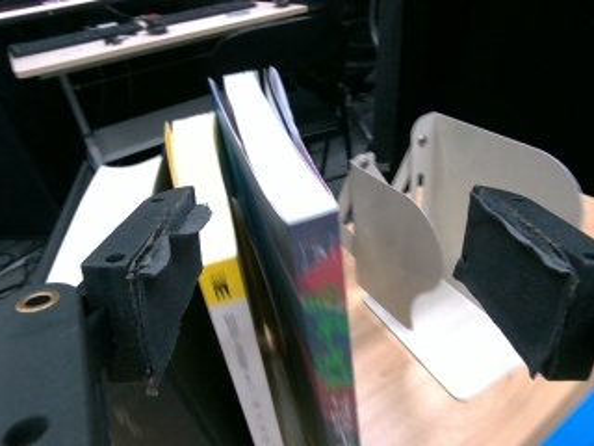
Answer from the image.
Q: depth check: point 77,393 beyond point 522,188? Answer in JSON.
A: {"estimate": false}
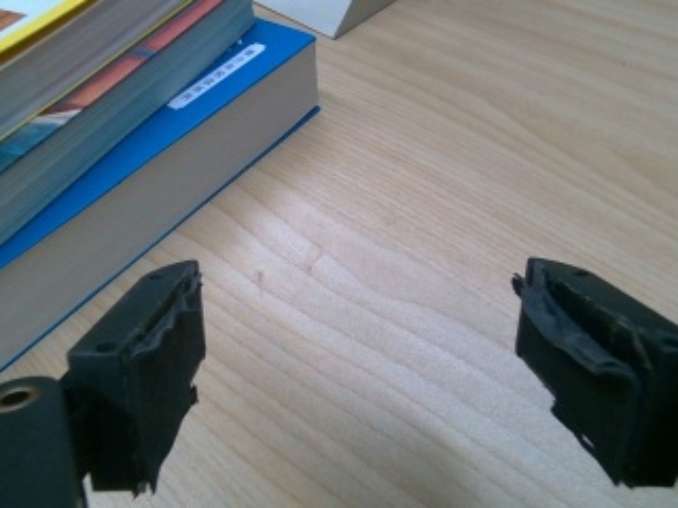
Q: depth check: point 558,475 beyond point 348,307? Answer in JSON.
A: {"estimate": false}
